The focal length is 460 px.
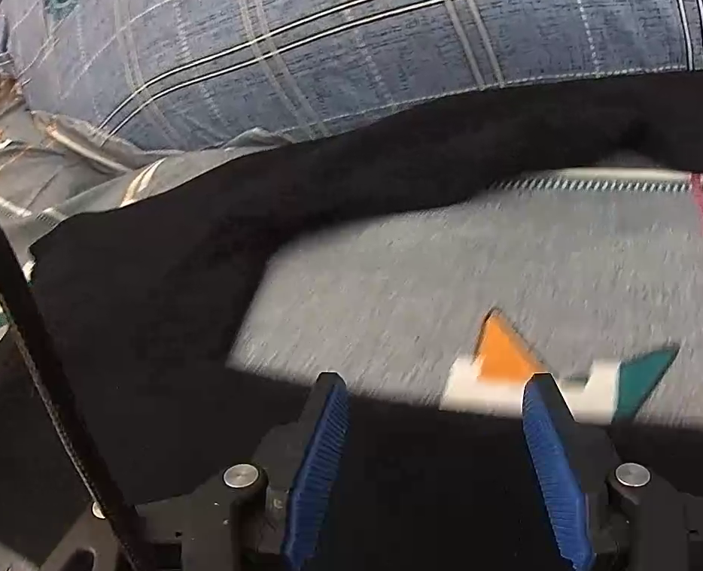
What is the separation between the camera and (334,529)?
132mm

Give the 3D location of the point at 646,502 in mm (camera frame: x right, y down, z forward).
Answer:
(49, 38, 62)

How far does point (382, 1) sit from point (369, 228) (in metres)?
0.179

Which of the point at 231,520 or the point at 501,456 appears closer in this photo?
the point at 231,520

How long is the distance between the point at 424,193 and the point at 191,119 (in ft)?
0.930

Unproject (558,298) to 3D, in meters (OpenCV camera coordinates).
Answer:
(0.077, 0.005, 0.162)

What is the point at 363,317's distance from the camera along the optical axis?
0.626 ft

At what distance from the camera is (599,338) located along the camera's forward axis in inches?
5.64

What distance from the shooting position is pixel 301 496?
3.07 inches

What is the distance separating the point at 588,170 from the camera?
20.6 centimetres

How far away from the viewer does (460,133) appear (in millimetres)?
234

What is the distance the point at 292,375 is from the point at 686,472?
143 millimetres

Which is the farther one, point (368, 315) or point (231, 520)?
point (368, 315)

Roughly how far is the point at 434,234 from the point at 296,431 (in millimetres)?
139

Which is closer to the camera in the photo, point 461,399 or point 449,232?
point 461,399

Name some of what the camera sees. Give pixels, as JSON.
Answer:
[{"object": "black cable", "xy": [11, 276]}]

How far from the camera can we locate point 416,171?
230mm

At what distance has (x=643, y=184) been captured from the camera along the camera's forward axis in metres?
0.186
